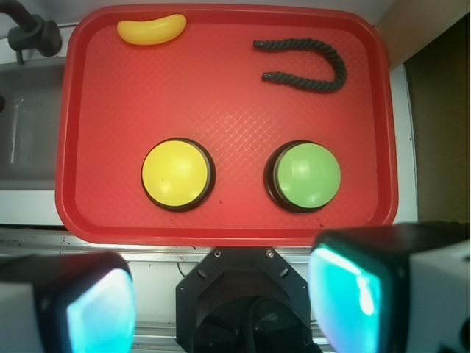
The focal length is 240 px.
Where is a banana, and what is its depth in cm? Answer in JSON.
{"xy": [152, 30], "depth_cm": 28.9}
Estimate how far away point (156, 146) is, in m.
0.260
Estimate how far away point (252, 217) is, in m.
0.290
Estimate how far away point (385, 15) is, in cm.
29.3
